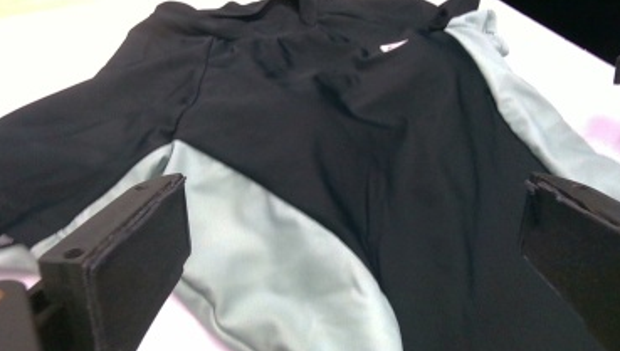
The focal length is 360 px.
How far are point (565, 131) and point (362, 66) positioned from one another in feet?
0.557

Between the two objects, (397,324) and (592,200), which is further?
(397,324)

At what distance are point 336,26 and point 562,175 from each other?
22.5 cm

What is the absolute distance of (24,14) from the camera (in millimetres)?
283

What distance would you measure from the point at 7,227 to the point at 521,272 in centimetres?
27.0

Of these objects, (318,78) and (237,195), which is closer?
(237,195)

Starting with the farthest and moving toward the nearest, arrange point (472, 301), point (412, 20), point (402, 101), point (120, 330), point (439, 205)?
point (412, 20) → point (402, 101) → point (439, 205) → point (472, 301) → point (120, 330)

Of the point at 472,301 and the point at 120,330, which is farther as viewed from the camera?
the point at 472,301

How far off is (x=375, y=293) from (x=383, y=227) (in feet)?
0.147

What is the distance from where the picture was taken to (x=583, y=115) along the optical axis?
0.335 metres

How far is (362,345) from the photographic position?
0.534 ft

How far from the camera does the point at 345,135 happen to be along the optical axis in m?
0.220

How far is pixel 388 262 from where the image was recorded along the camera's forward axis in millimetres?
196

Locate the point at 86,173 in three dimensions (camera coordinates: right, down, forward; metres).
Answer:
(-0.116, -0.001, 0.189)

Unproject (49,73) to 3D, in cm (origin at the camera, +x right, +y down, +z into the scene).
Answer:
(-18.0, -7.1, 25.0)

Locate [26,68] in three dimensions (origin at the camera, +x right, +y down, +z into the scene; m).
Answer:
(-0.196, -0.074, 0.249)

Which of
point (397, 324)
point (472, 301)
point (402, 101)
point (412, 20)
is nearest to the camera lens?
point (397, 324)

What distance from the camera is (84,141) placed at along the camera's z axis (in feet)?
0.664

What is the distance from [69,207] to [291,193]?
0.109 m

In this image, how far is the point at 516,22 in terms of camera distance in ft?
1.426

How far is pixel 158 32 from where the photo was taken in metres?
0.280

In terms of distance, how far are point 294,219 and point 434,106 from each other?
0.138m

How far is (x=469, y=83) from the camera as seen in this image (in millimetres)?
274
